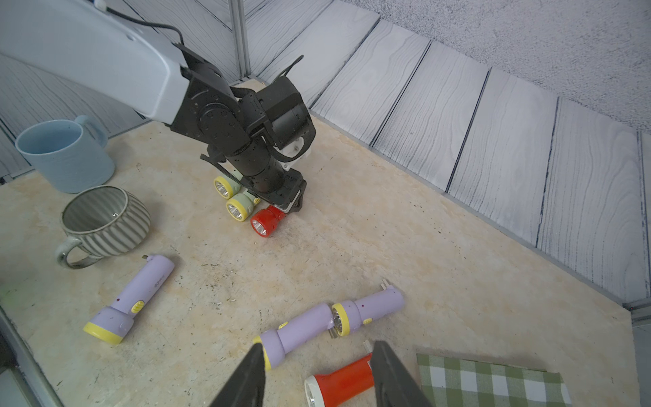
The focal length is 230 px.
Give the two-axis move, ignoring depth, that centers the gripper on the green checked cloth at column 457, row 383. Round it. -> Right by 20 centimeters, down by 26 centimeters
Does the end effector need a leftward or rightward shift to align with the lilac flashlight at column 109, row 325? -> Left
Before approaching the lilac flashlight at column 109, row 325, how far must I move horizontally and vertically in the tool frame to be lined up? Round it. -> Left by 28 centimeters, down by 16 centimeters
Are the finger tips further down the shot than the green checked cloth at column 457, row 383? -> No
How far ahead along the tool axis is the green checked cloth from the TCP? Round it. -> Roughly 13 centimeters
